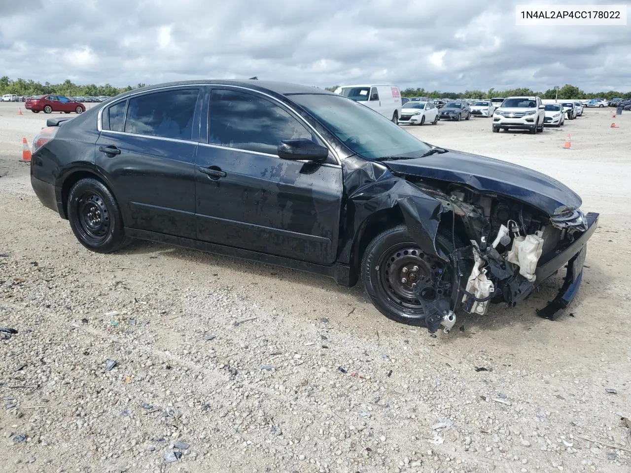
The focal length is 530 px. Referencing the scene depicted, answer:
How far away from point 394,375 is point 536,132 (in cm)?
2570

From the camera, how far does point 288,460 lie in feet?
8.55

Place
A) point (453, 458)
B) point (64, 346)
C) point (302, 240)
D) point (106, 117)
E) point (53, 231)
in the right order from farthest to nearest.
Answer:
1. point (53, 231)
2. point (106, 117)
3. point (302, 240)
4. point (64, 346)
5. point (453, 458)

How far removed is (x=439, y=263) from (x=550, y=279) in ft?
5.84

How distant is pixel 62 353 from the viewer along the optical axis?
11.5 ft

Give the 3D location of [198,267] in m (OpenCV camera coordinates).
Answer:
(-1.16, 0.31, 5.24)

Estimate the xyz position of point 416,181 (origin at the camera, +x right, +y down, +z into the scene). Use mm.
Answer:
(776, -427, 4070)

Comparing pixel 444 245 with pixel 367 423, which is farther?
pixel 444 245

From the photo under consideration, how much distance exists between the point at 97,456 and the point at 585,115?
5748cm

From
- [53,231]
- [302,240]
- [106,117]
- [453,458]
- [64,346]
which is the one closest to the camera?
[453,458]

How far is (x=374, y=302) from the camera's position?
4156 millimetres

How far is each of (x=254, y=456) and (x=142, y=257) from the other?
3.34 m

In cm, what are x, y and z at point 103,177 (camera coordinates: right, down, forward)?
(-206, -57, 514)

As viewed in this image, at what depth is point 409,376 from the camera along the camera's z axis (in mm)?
3400

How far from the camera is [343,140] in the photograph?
425 centimetres

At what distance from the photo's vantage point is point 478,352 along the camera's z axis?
12.3 ft

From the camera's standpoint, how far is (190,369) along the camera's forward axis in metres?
3.40

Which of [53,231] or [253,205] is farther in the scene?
[53,231]

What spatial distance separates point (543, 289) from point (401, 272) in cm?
167

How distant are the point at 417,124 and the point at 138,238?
28.8 meters

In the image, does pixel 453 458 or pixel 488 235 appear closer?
pixel 453 458

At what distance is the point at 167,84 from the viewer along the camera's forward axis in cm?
509

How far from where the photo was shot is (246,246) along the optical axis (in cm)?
454
